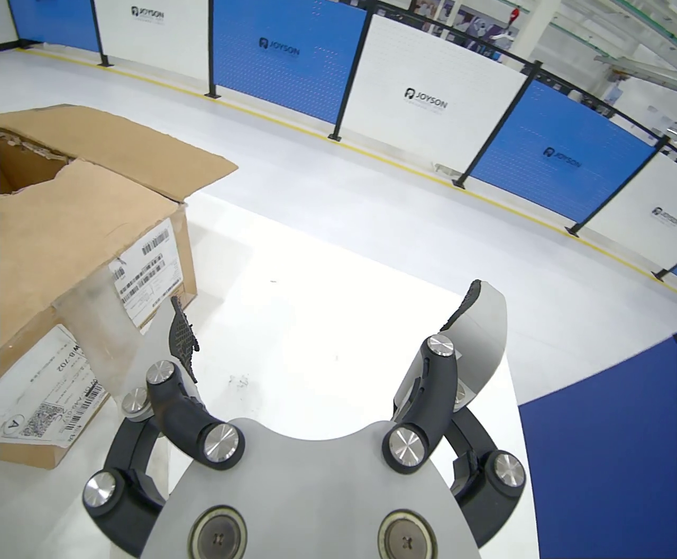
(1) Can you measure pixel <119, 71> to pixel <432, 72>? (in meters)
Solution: About 3.21 m.
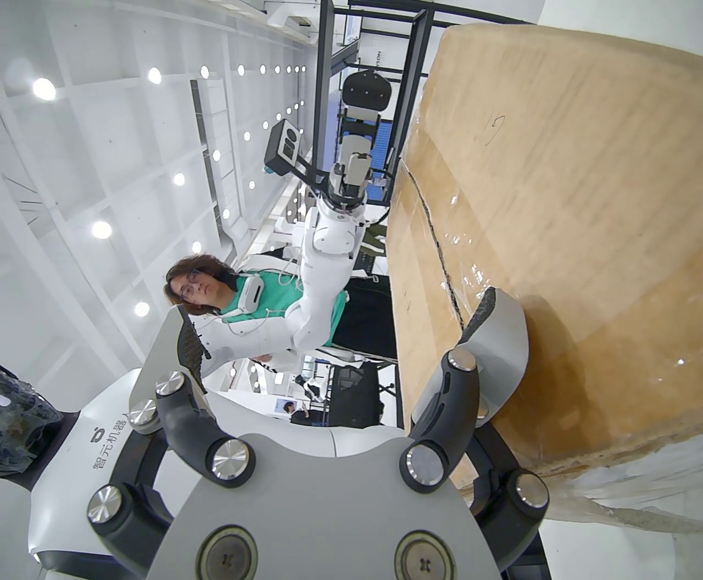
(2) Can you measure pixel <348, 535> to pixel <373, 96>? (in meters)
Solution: About 0.38 m.
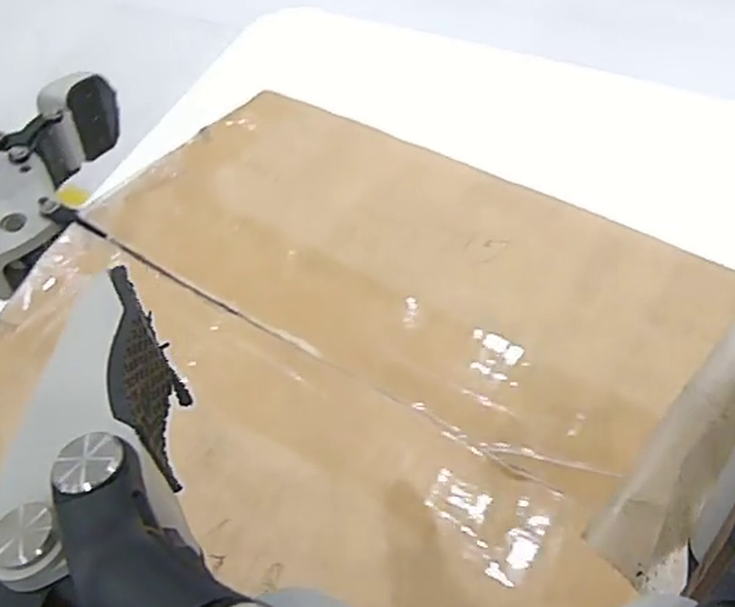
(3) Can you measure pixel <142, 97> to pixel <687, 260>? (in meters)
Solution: About 1.64 m.
